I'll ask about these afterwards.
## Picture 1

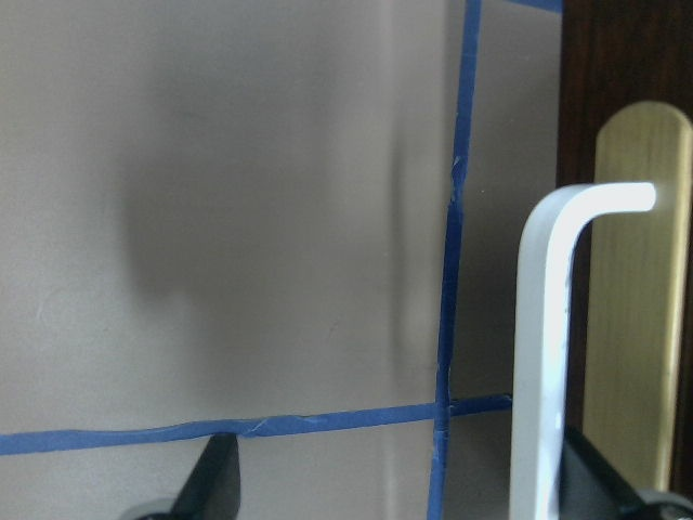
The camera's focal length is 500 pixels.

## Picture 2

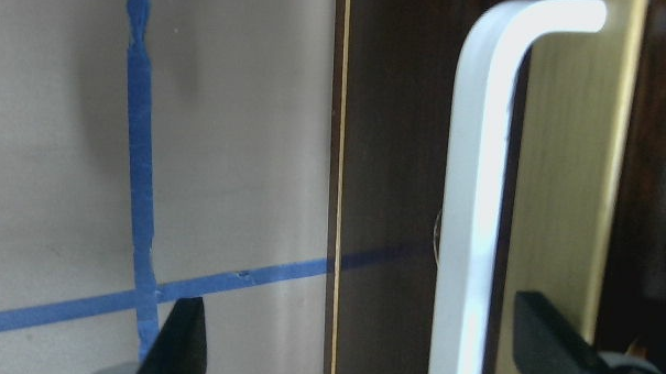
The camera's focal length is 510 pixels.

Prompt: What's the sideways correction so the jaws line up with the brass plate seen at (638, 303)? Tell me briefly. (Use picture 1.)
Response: 0.075 meters to the right, more or less.

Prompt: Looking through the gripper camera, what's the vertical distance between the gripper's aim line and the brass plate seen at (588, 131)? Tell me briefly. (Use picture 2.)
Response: Should be 0.059 meters up.

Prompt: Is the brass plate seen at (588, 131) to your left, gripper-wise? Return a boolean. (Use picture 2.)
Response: False

